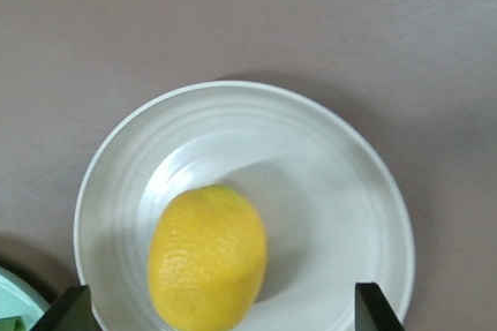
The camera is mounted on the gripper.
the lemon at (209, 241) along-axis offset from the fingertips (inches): 2.1
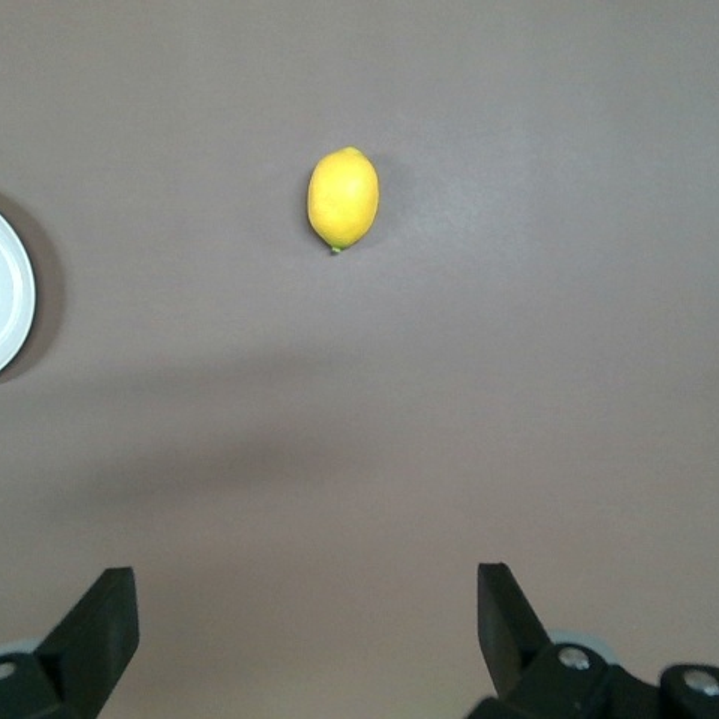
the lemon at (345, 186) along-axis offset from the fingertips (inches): 14.3
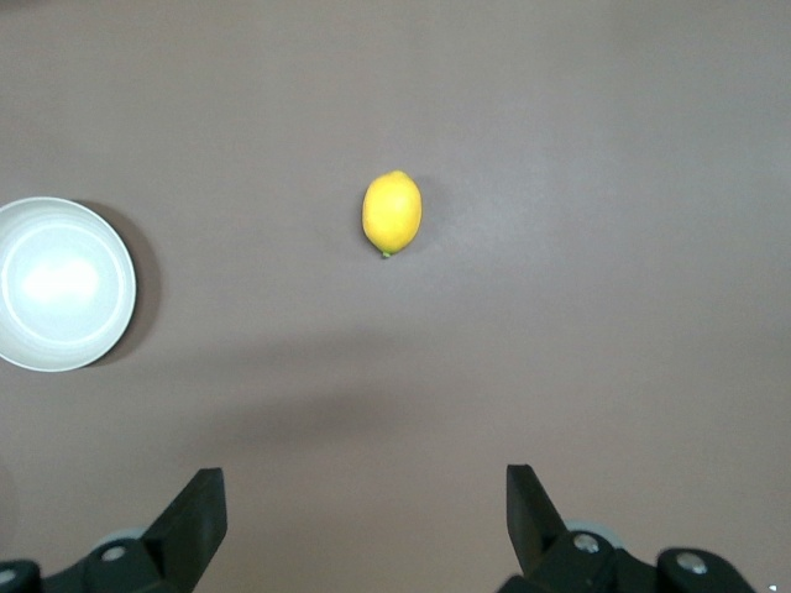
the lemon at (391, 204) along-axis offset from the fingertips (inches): 13.9
